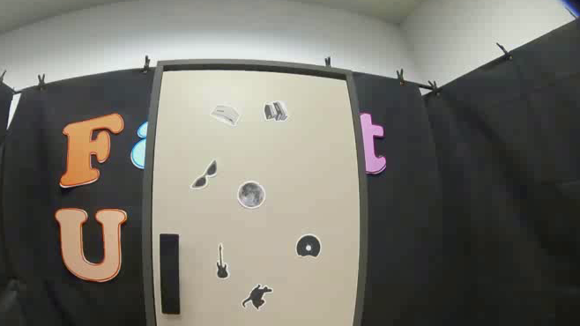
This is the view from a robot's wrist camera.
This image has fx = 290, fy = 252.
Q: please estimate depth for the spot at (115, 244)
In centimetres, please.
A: Depth: 85.8 centimetres.
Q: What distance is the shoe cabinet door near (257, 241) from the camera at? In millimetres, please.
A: It's 446 millimetres away.
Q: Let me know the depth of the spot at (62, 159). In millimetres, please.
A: I'd say 897 millimetres.
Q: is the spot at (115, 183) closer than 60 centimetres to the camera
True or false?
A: false
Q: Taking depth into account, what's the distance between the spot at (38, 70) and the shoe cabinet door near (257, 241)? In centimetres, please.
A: Roughly 178.3 centimetres.
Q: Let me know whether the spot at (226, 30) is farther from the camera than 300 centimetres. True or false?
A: false
